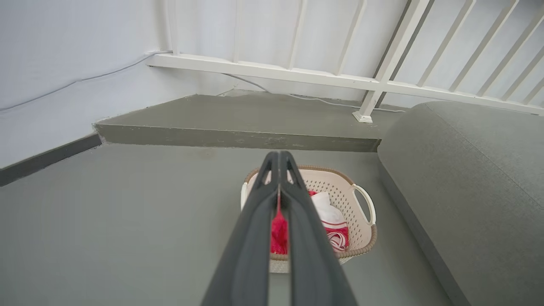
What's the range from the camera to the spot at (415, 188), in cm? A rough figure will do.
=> 52
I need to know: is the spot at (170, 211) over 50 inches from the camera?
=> no
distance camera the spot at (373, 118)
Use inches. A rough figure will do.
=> 38
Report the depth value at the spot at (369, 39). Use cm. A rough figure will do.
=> 94
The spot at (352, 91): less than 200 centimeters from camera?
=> yes
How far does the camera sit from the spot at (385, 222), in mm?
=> 602
